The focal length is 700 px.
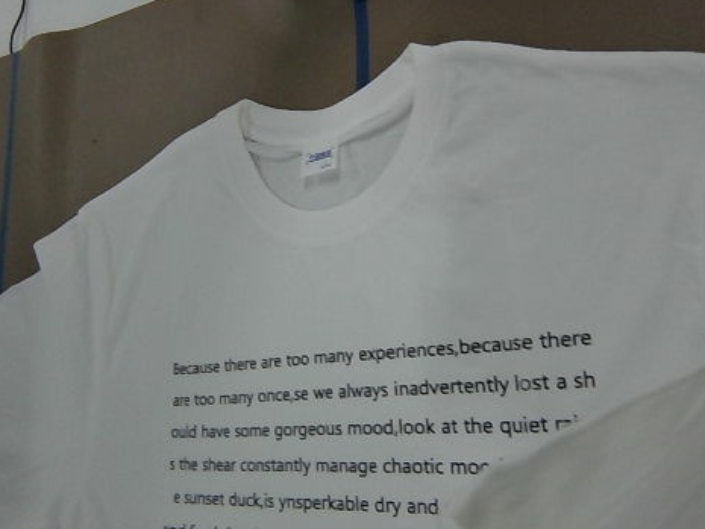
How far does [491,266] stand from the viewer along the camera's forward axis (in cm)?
41.7

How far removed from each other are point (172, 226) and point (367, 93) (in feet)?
0.64

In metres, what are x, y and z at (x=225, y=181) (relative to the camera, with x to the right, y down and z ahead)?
(-0.097, -0.064, 0.536)

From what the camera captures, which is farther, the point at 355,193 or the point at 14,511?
the point at 14,511

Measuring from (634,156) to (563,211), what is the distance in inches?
1.93

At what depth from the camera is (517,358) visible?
0.40 metres

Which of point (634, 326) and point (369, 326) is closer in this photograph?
point (634, 326)

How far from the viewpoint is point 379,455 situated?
43.9 cm

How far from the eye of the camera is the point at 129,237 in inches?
22.94

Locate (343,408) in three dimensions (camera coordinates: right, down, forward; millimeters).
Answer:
(-6, 92, 457)

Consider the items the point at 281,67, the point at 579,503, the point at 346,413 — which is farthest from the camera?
the point at 281,67

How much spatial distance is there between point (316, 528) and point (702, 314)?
0.27 metres

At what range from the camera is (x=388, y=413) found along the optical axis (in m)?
0.44

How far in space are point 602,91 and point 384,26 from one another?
0.16 metres

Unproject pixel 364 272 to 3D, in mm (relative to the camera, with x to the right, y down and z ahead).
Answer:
(8, 5, 461)

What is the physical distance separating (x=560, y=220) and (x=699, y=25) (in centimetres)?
13.1

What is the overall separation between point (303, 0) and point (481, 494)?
0.42 meters

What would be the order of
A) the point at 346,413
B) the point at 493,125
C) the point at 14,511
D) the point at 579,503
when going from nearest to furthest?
the point at 579,503, the point at 493,125, the point at 346,413, the point at 14,511

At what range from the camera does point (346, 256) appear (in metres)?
0.47

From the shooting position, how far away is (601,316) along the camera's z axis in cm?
38.2

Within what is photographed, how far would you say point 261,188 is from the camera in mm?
516

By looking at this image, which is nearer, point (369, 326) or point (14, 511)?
point (369, 326)

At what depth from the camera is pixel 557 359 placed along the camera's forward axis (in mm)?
391
